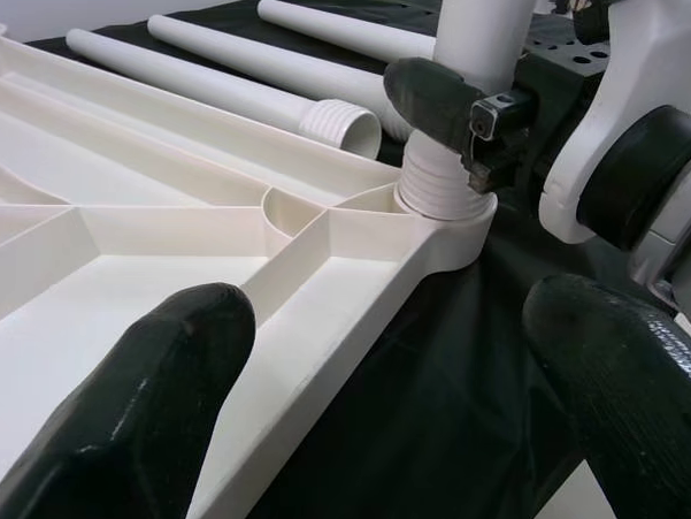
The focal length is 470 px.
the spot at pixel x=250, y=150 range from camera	28 cm
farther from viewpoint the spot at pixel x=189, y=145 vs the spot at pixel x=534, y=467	the spot at pixel x=189, y=145
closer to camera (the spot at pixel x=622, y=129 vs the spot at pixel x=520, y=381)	the spot at pixel x=622, y=129
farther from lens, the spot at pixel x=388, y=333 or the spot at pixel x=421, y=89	the spot at pixel x=388, y=333
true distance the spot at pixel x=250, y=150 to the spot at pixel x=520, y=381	19 cm
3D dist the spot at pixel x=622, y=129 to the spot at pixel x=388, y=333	13 cm
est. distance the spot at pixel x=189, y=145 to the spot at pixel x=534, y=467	25 cm
